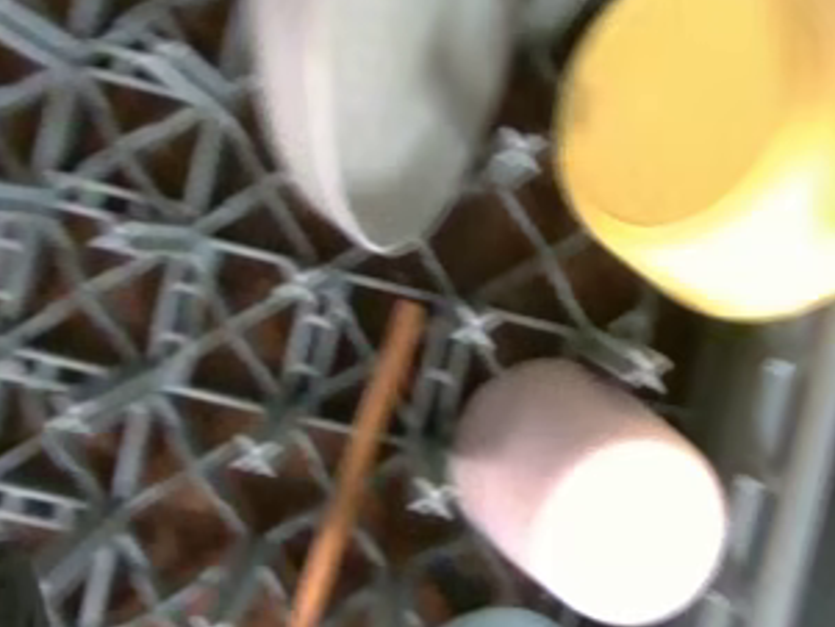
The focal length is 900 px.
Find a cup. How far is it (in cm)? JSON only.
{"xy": [586, 486], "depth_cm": 25.3}
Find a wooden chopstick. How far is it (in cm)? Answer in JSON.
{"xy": [409, 317], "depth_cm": 33.2}
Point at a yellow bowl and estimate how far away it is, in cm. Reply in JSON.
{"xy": [753, 90], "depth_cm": 24.5}
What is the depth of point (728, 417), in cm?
32.4
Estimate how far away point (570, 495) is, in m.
0.252
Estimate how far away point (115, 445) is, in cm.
33.8
